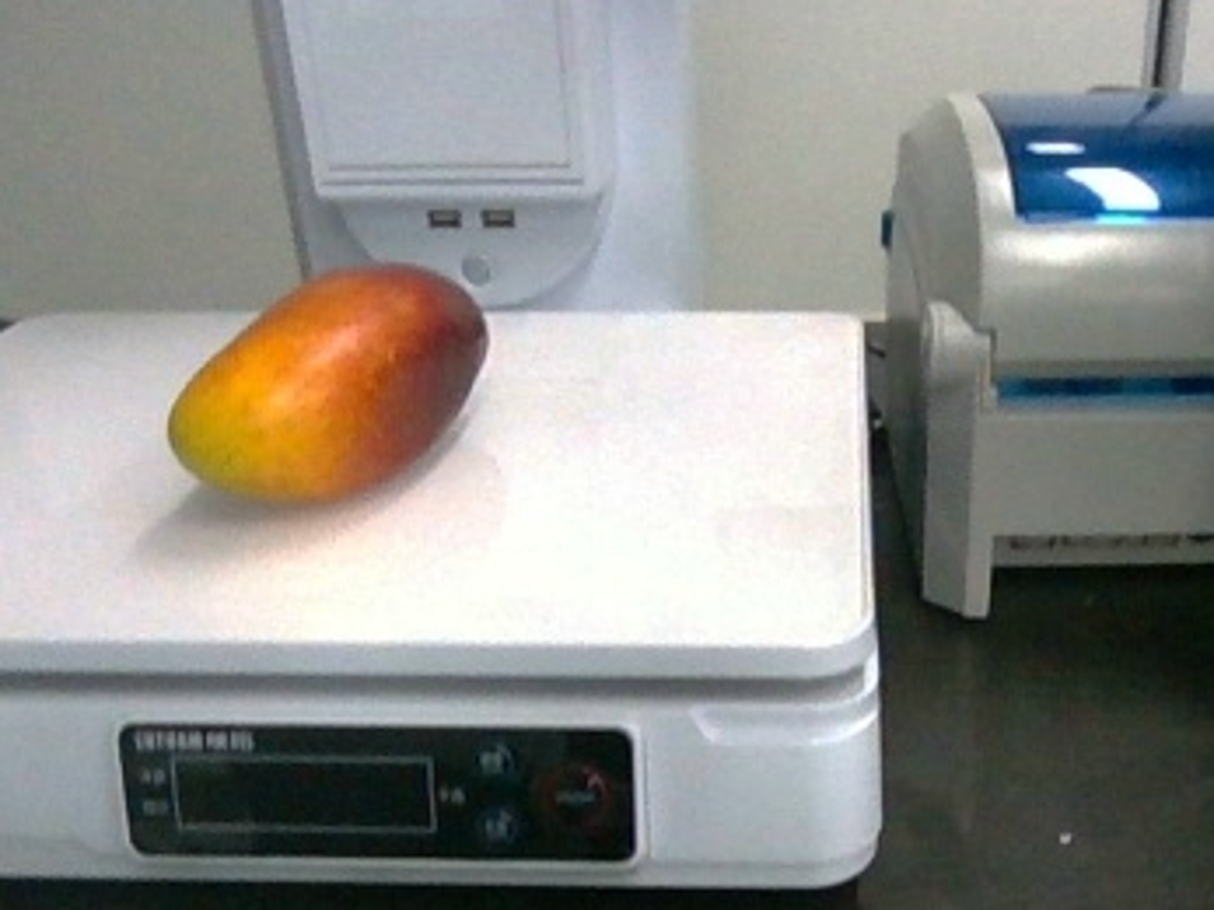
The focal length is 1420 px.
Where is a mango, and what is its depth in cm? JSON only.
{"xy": [334, 390], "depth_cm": 39.3}
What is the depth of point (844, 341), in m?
0.56
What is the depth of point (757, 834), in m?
0.37
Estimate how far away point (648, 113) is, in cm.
62.0
